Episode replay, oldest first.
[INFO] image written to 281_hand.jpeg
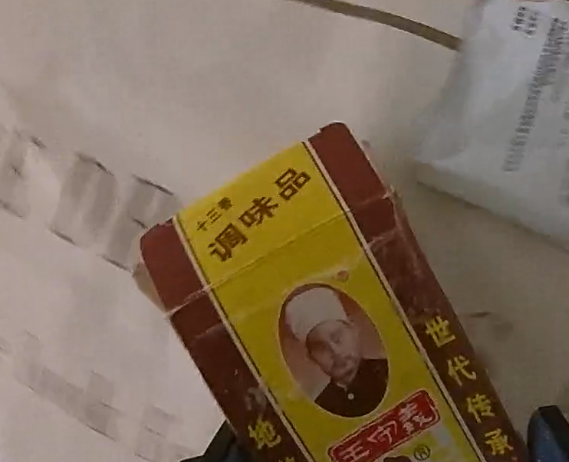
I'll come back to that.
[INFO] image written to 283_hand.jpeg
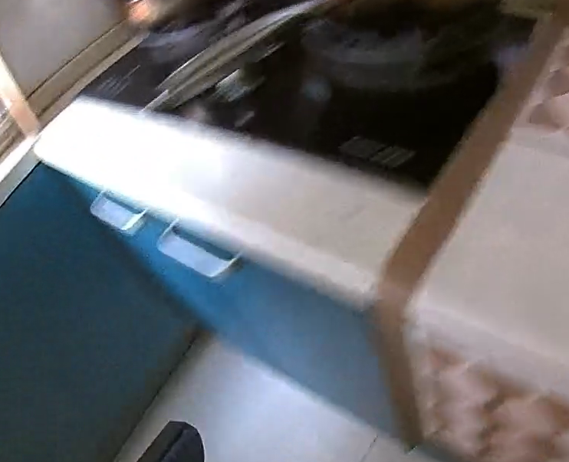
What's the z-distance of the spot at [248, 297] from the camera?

0.599 meters

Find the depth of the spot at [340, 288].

0.392 meters

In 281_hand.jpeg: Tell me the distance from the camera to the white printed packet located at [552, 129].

0.120 meters

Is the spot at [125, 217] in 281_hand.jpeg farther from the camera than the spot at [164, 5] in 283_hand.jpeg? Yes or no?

no

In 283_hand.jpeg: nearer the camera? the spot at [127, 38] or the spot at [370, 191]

the spot at [370, 191]

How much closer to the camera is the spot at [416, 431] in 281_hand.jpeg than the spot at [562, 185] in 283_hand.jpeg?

0.279 meters

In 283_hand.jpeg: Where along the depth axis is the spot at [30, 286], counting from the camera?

0.868 meters

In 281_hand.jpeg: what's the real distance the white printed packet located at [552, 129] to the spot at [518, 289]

0.050 meters

